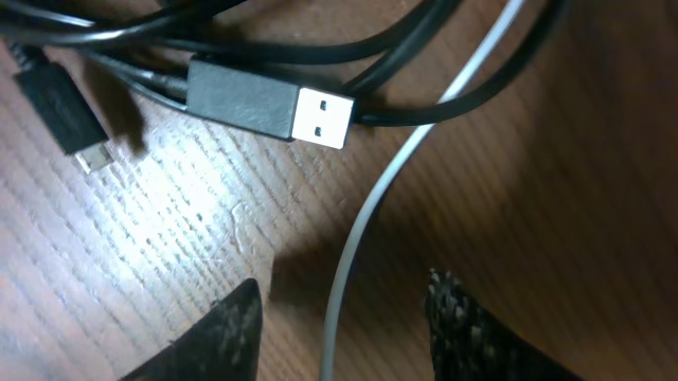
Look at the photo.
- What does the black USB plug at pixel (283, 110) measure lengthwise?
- approx. 4.0 centimetres
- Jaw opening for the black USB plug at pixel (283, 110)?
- approx. 1.3 centimetres
